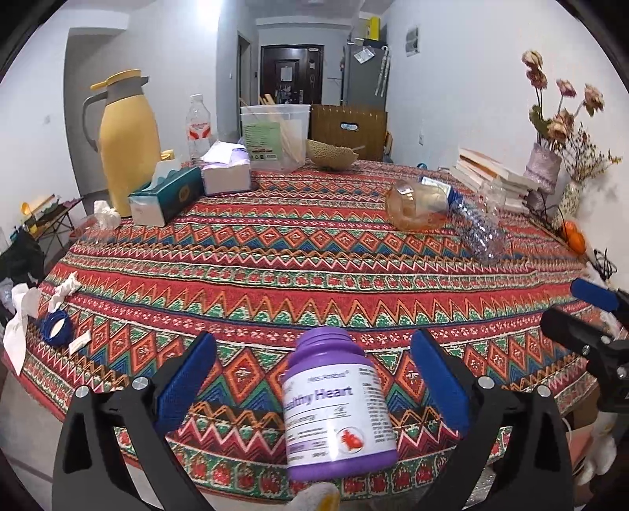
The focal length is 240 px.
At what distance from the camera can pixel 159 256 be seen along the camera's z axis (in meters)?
0.293

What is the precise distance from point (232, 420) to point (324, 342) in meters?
0.095

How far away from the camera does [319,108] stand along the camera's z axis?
1.047 m

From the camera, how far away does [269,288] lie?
0.258 metres

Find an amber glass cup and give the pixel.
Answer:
[416, 208]

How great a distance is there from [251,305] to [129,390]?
0.181 m

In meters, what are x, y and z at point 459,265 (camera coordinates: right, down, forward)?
(0.214, 0.001, 0.305)

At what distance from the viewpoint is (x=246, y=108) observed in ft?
1.582

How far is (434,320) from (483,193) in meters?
0.307

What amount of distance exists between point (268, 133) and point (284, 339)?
489 mm

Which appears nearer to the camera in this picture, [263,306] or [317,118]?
[263,306]

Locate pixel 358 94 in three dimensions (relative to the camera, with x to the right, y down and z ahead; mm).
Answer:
(577, -2102, 2429)

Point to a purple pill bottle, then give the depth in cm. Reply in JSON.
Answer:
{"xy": [334, 404], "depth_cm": 10.8}

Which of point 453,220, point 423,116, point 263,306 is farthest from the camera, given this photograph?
point 423,116

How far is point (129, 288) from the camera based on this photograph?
240 millimetres

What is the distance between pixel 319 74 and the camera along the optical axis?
3.502 meters

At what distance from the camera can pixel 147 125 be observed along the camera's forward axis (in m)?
0.332

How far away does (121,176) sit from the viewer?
33.8 centimetres

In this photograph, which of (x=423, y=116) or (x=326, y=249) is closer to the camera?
(x=326, y=249)
